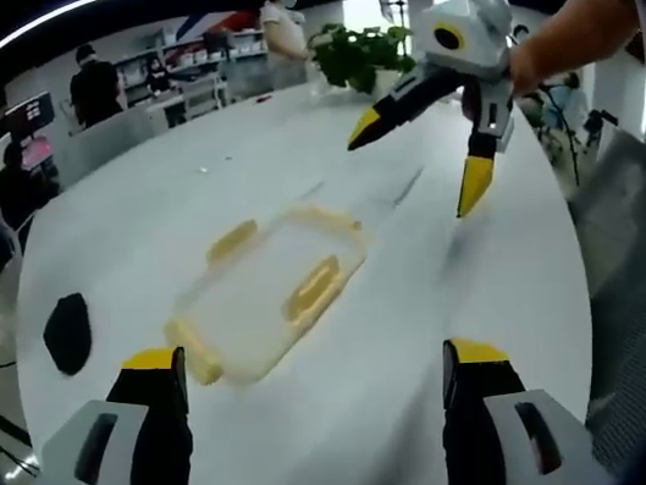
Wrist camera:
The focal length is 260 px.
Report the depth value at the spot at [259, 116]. 0.73 metres
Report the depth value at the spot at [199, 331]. 0.19 metres
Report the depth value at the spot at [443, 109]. 0.69 metres
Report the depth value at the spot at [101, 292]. 0.22 metres
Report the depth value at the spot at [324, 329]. 0.19 metres
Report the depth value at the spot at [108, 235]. 0.31 metres
